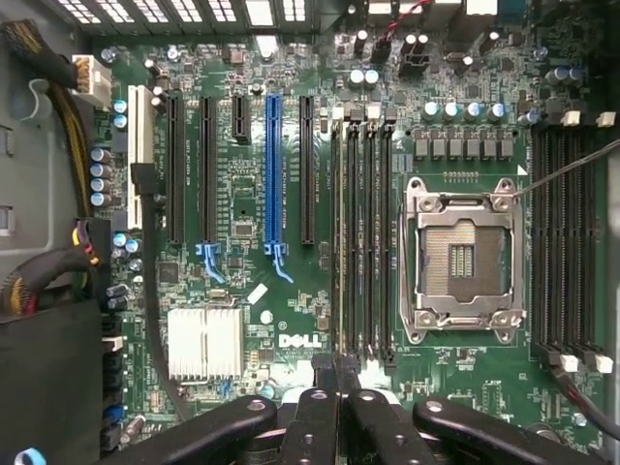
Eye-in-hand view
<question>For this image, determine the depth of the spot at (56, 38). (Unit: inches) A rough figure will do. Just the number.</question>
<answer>9</answer>
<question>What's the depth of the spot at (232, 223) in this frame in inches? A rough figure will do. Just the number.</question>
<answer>10</answer>
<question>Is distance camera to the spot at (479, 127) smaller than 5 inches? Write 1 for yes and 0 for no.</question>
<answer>0</answer>
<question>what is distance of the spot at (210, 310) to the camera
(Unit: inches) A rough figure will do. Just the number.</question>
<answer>9</answer>
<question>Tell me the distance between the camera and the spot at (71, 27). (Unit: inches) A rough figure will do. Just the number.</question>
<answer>9</answer>
